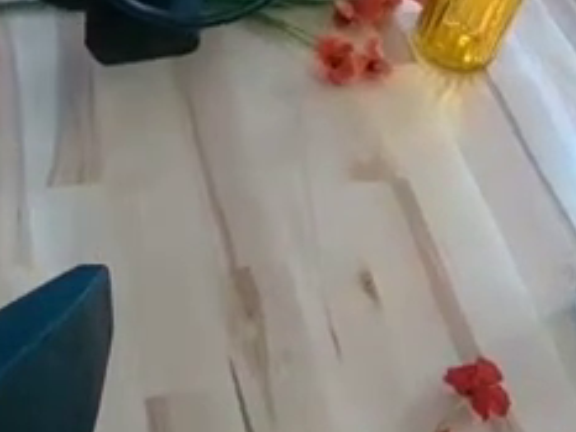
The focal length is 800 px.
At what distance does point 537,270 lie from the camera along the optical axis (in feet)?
1.52

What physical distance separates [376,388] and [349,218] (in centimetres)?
10.3

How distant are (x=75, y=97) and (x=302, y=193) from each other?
0.485 ft

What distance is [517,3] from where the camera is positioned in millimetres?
514

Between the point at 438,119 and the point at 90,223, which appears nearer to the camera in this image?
the point at 90,223

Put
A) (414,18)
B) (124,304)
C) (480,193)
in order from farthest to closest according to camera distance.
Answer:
(414,18) → (480,193) → (124,304)

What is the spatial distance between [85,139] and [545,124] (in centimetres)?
30.0

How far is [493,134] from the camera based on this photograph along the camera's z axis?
524mm

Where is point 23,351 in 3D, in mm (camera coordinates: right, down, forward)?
(-26, 13, 79)

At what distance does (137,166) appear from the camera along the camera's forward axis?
1.499 feet

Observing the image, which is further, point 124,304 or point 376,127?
point 376,127

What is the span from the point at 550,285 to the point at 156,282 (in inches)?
8.73

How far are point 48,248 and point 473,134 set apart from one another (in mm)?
274

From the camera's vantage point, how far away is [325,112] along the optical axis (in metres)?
0.51

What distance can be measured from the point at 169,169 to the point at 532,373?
0.747 feet

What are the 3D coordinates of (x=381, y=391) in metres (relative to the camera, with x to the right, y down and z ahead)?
(0.047, 0.086, 0.403)

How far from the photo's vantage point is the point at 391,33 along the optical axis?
56.5 cm

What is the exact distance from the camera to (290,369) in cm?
40.2

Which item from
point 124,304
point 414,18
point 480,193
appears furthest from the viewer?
point 414,18

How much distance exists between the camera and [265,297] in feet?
1.39

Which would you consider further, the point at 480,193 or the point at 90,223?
the point at 480,193

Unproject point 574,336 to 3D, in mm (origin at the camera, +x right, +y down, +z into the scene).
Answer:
(158, 66, 442)

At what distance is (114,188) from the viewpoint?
44.5 cm
